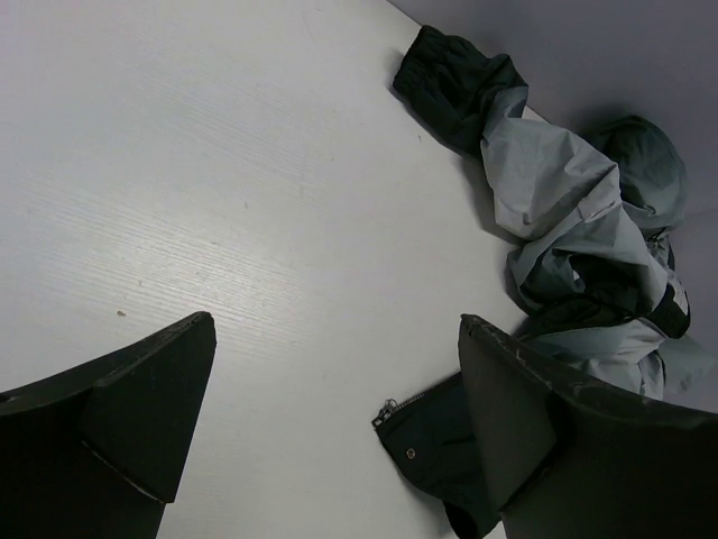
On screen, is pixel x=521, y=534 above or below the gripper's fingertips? In the photo, pixel x=521, y=534 is below the gripper's fingertips.
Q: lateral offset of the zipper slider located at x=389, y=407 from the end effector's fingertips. The lateral shift required before the jaws line up with the zipper slider located at x=389, y=407 is 4.7 cm to the right.
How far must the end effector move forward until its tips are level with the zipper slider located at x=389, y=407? The axial distance from the jaws to the zipper slider located at x=389, y=407 is 11.0 cm.
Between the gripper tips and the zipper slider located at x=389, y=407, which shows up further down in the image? In the image, the zipper slider located at x=389, y=407 appears further down.
